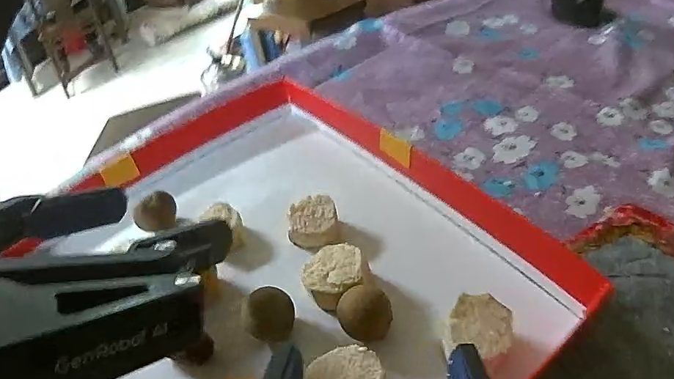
- Before I pick it up, is the small brown round fruit located at <365, 309> wider than 1 centimeter? (Y/N)
- Y
- What distance is the tray located at <435, 240> from the camera at?
- 21.4 centimeters
- Give me the range from the camera to the small brown round fruit located at <365, 309>.
- 16.8 centimeters
